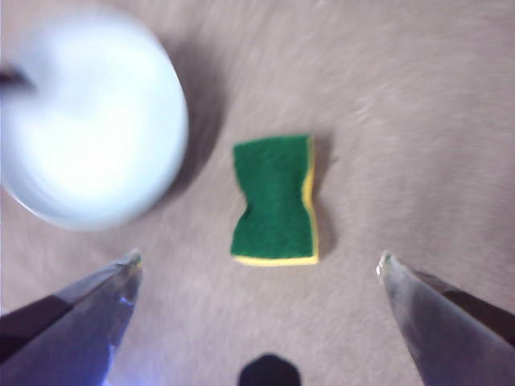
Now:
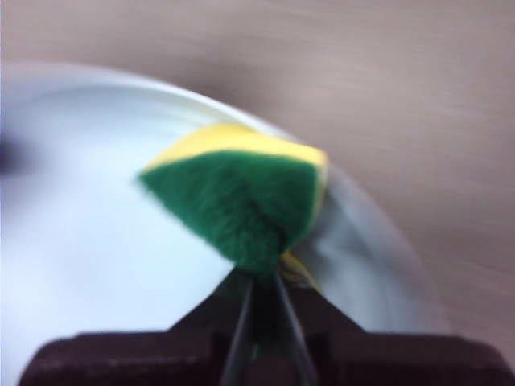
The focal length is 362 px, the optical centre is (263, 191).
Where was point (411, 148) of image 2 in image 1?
[275, 50]
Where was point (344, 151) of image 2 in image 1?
[225, 74]
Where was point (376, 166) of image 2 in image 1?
[251, 75]
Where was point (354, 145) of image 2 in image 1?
[232, 66]
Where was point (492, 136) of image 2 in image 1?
[336, 12]
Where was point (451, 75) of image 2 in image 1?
out of view
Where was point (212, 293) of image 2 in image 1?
on the gripper
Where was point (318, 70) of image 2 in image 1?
[196, 24]
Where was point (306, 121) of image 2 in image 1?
[194, 63]
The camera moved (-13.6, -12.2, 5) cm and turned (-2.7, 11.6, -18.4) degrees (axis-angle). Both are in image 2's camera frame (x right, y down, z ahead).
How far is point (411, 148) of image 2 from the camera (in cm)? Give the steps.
Match in image 1: (275, 50)
Lens distortion: small
Corrected for the turn = (275, 50) rotated by (2.7, -11.6, 18.4) degrees = (250, 30)
Shift in x = 250 − 411 = -161 px
Pixels from centre = 250 − 263 = -13 px
Depth = (focal length × move right − pixels from centre × move ahead) / shift = (362 × (-13.6) − (-13) × 5) / (-161) = (-4923.2 − (-65)) / (-161) = -4858.2 / (-161) = 30.2 cm
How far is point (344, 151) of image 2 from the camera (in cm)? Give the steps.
Match in image 1: (225, 74)
Lens distortion: small
Corrected for the turn = (225, 74) rotated by (2.7, -11.6, 18.4) degrees = (193, 33)
Shift in x = 193 − 344 = -151 px
Pixels from centre = 193 − 263 = -70 px
Depth = (focal length × move right − pixels from centre × move ahead) / shift = (362 × (-13.6) − (-70) × 5) / (-151) = (-4923.2 − (-350)) / (-151) = -4573.2 / (-151) = 30.3 cm
